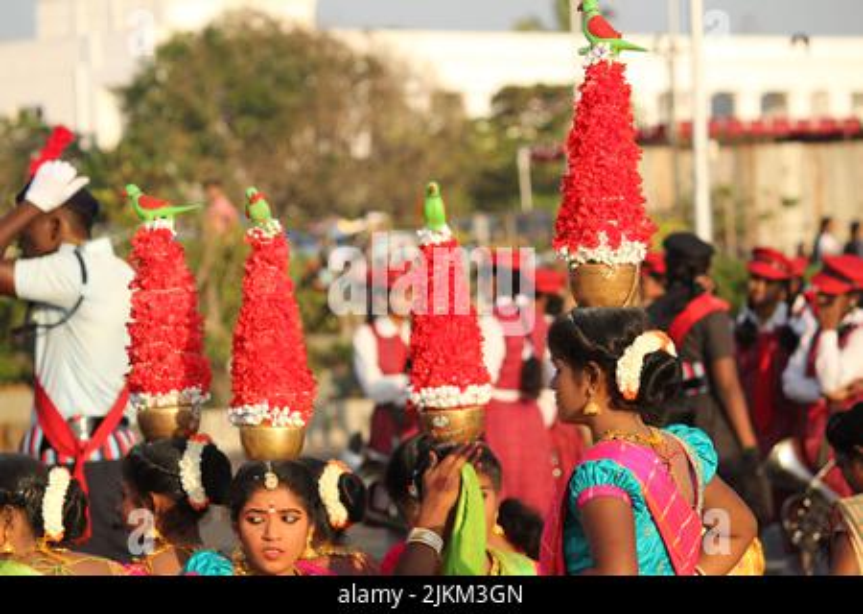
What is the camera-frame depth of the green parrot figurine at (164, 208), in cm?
883.8
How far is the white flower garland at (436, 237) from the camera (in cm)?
760.1
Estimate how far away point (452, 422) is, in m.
7.468
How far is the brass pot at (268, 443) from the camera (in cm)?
774.4
